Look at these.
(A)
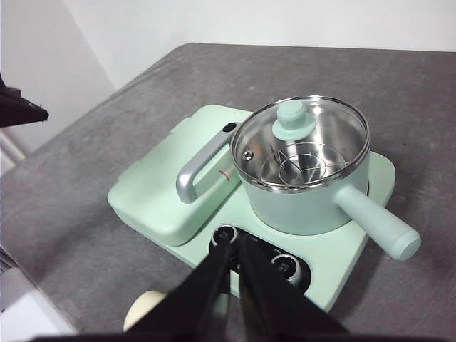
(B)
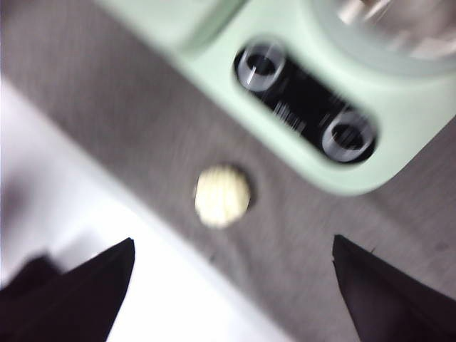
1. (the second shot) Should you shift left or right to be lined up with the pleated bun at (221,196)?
For alignment with the pleated bun at (221,196), the direction of travel is left.
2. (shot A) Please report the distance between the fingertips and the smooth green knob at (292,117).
The distance from the fingertips to the smooth green knob at (292,117) is 23.3 cm.
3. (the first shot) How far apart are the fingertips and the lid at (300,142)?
Measured at the fingertips, my distance to the lid at (300,142) is 25.6 cm.
